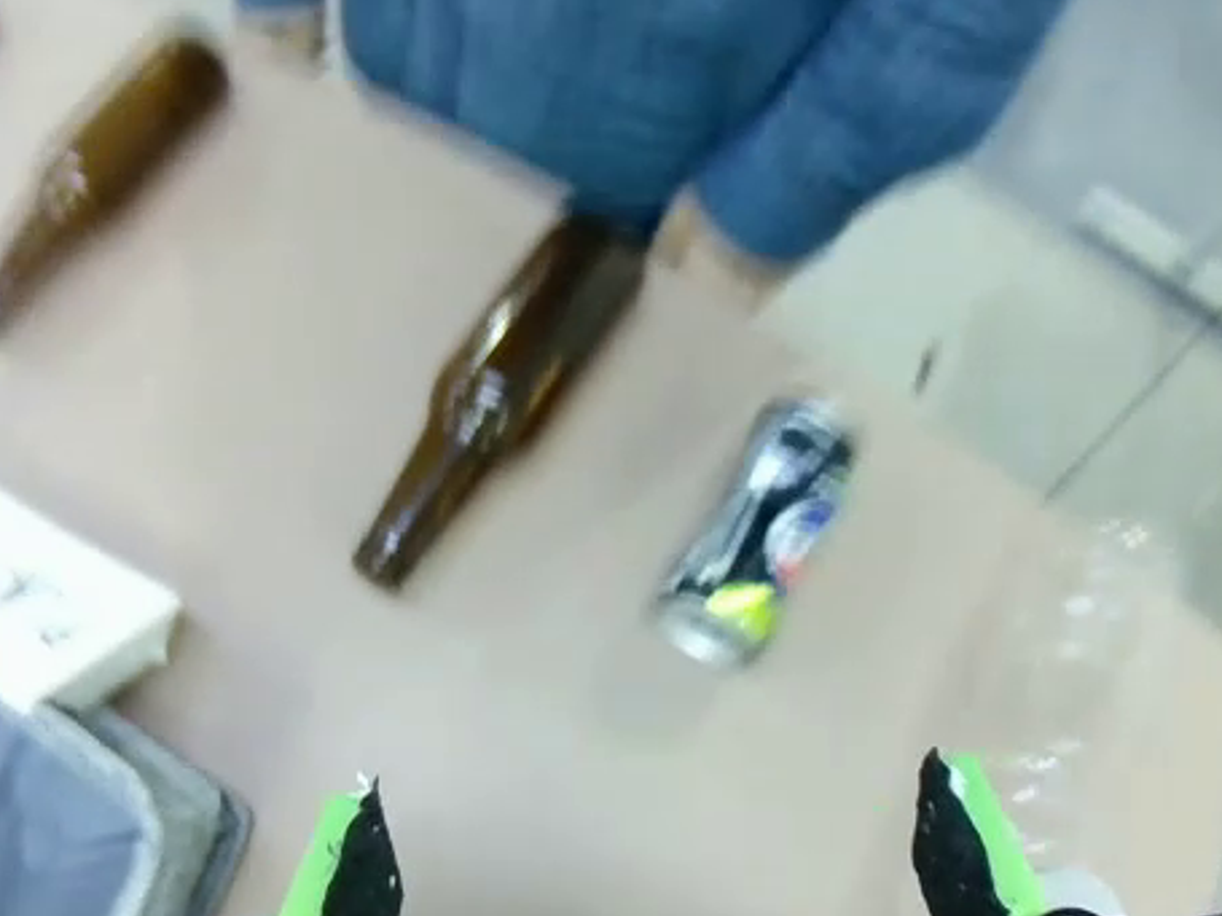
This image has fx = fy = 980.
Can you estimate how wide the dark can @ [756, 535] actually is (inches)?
2 inches
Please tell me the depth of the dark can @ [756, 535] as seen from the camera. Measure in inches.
16 inches
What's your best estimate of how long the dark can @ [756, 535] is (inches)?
5 inches
